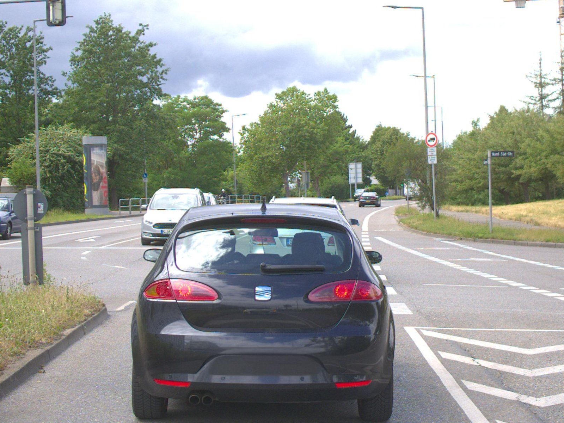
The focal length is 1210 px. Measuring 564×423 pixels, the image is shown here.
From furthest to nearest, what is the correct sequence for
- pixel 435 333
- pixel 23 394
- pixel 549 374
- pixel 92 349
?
pixel 435 333, pixel 92 349, pixel 549 374, pixel 23 394

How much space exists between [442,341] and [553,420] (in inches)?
175

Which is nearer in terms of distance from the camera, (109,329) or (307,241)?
(307,241)

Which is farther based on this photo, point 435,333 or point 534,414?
point 435,333

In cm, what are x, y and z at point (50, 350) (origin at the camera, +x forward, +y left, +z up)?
(1081, 208, -124)

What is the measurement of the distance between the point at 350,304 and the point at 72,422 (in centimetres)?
217

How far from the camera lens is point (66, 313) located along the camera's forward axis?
12796 millimetres

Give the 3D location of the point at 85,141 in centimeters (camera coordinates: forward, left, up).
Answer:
(7687, 1253, 447)

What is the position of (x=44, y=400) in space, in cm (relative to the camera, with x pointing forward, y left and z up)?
(889, 175, -139)

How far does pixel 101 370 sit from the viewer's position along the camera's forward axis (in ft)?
34.3

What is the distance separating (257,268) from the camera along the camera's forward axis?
7647 millimetres

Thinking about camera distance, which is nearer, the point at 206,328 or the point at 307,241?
the point at 206,328

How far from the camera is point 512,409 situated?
29.1ft

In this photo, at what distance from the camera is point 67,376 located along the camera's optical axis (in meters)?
10.1

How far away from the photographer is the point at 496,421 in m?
8.35

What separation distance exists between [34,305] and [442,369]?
15.6 feet

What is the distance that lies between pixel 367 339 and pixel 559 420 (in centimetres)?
195

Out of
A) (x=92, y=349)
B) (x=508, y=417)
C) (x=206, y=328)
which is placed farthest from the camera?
(x=92, y=349)

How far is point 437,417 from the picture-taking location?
847 cm

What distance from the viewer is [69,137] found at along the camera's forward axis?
77456 millimetres

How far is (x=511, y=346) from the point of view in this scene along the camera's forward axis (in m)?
12.4

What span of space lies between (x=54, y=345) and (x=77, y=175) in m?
66.7

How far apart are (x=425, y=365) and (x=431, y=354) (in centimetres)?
78
